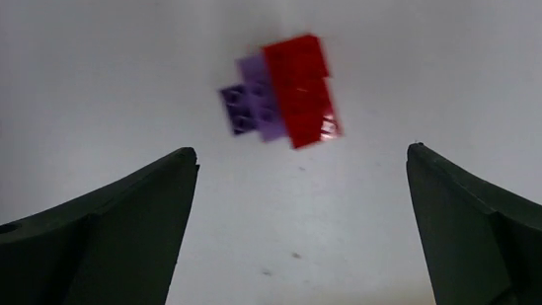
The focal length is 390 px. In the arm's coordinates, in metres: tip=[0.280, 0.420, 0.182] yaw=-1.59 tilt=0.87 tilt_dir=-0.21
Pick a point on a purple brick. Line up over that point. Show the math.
Purple brick: at (235, 97)
Spot straight below the gripper: (266, 124)
Offset right in the picture ≈ -0.022 m
Offset up in the picture ≈ 0.022 m
Picture right, in the arm's axes = (cos(yaw), sin(yaw)) = (cos(-1.59), sin(-1.59)) = (-0.019, -1.000)
Picture up, in the arm's axes = (-sin(yaw), cos(yaw)) = (1.000, -0.019)
Move = offset right × picture right + offset up × picture up = -0.022 × (-0.019, -1.000) + 0.022 × (1.000, -0.019) = (0.022, 0.022) m
Target = tip + move = (0.280, 0.420) + (0.022, 0.022) = (0.302, 0.442) m
Distance to move = √(0.022² + 0.022²) = 0.031 m
Lined up before moving (within 0.02 m)? 0.031 ≥ 0.02, so no
